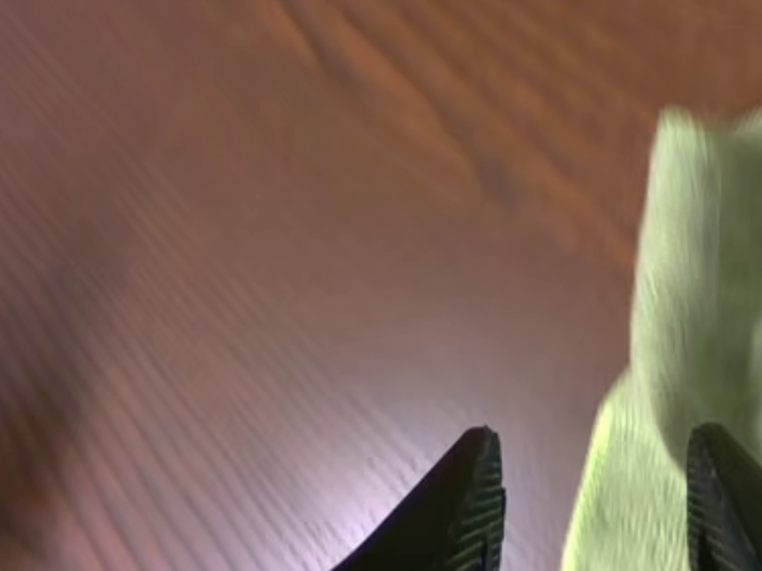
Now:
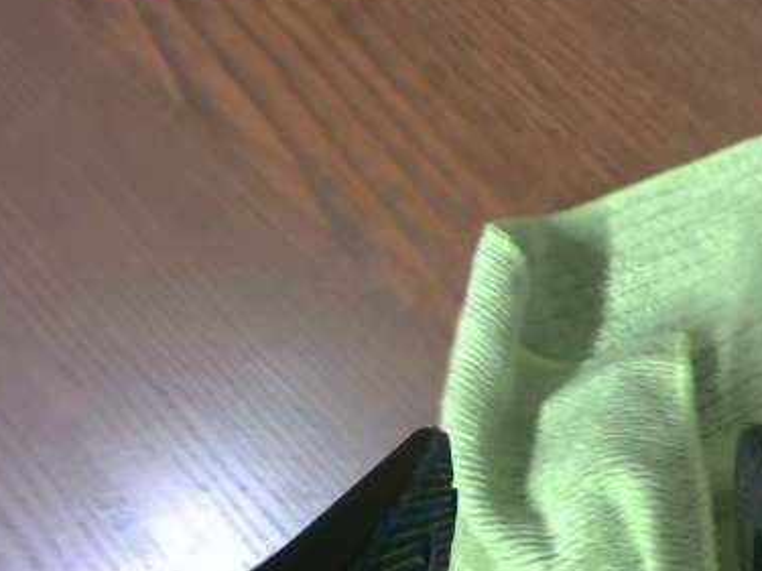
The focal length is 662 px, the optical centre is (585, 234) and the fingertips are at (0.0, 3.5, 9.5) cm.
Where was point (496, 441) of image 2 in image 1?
[705, 372]
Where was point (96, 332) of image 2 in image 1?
[259, 311]
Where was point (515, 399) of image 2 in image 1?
[720, 327]
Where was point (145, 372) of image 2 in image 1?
[308, 350]
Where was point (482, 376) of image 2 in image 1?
[677, 299]
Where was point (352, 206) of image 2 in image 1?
[496, 147]
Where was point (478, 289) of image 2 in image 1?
[663, 188]
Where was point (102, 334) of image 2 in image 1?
[265, 313]
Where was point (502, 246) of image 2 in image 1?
[682, 144]
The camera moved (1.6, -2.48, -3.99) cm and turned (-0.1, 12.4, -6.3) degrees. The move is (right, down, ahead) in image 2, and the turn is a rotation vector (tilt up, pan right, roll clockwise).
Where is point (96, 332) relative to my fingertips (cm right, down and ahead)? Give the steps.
Match in image 1: (259, 311)
Lens distortion: small
Corrected for the turn = (259, 311) rotated by (0.1, -12.4, 6.3) degrees = (49, 271)
Parallax in y = 271 - 332 = -61 px
Pixels from centre = 271 - 234 = 37 px
Depth = (focal length · move down - pixels from centre · move ahead) / parallax = (662 · (-2.48) - 37 · (-3.99)) / (-61) = (-1641.76 - (-147.63)) / (-61) = -1494.13 / (-61) = 24.5 cm
Right of the camera ≈ -18.4 cm
Down from the camera ≈ 3.6 cm
Offset = (right, down, depth) - fingertips = (-18.4, 3.6, 24.5) - (0.0, 3.5, 9.5) = (-18.4, 0.1, 15.0) cm
Between the fingers? no
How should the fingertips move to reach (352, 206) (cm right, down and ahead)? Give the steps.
Match in image 1: (496, 147)
Lens distortion: small
Corrected for the turn = (496, 147) rotated by (0.1, -12.4, 6.3) degrees = (355, 123)
Parallax in y = 123 - 206 = -83 px
Pixels from centre = 123 - 234 = -111 px
Depth = (focal length · move down - pixels from centre · move ahead) / parallax = (662 · (-2.48) - (-111) · (-3.99)) / (-83) = (-1641.76 - 442.89) / (-83) = -2084.65 / (-83) = 25.1 cm
Right of the camera = (x - centre x) · depth / focal length = (352 - 585) · 25.1 / 662 = -8.8 cm
Down from the camera = (y - centre y) · depth / focal length = (206 - 234) · 25.1 / 662 = -1.1 cm
Offset = (right, down, depth) - fingertips = (-8.8, -1.1, 25.1) - (0.0, 3.5, 9.5) = (-8.8, -4.6, 15.6) cm
Between the fingers? no
